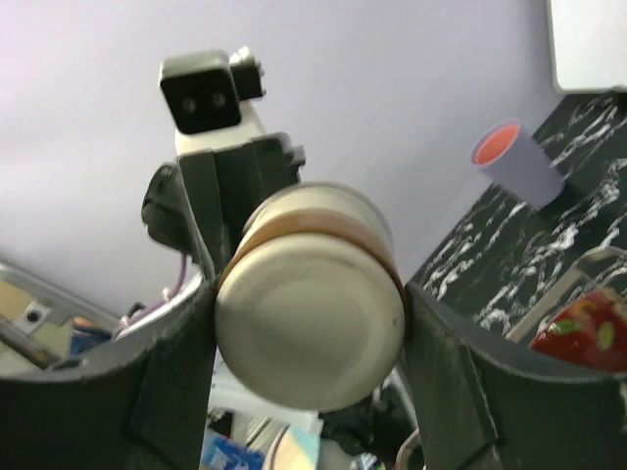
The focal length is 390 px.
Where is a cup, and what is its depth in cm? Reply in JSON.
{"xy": [507, 156], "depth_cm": 53.3}
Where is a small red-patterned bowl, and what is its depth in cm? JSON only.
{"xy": [586, 335], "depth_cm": 30.1}
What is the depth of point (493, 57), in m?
0.681
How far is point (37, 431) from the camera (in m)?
0.051
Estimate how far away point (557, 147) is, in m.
0.637
